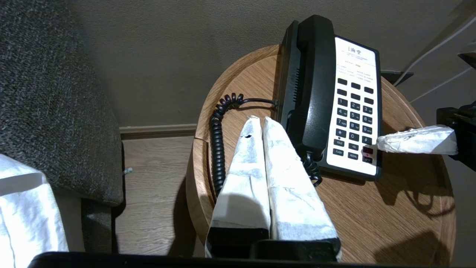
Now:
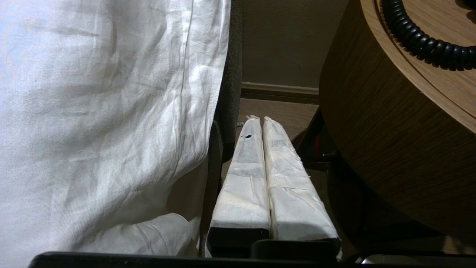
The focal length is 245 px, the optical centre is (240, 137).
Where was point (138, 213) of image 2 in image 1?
out of view
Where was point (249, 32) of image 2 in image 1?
[117, 97]
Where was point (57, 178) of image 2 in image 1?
out of view
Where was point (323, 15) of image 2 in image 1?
[188, 82]
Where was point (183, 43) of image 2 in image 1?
out of view
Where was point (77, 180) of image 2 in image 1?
out of view
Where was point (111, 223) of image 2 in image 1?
out of view
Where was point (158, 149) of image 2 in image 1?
out of view
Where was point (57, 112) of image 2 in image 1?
out of view
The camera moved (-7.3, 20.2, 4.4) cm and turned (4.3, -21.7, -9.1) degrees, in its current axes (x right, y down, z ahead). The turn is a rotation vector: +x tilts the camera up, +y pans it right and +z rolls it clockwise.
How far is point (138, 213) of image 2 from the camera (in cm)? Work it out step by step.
In image 1: out of view, so can't triangulate
Estimated depth: about 18.5 cm
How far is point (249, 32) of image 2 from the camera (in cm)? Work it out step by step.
In image 1: (117, 97)
Lens distortion: small
Corrected for the turn = (117, 97) rotated by (-4.3, 21.7, 9.1) degrees = (225, 109)
Disparity in y = 109 - 32 = 77 px
Pixels from centre = 109 - 137 = -28 px
Depth = (focal length * move down - pixels from centre * move ahead) / disparity = (245 * 20.2 - (-28) * 4.4) / 77 = (4949 - (-123.2)) / 77 = 5072.2 / 77 = 65.9 cm
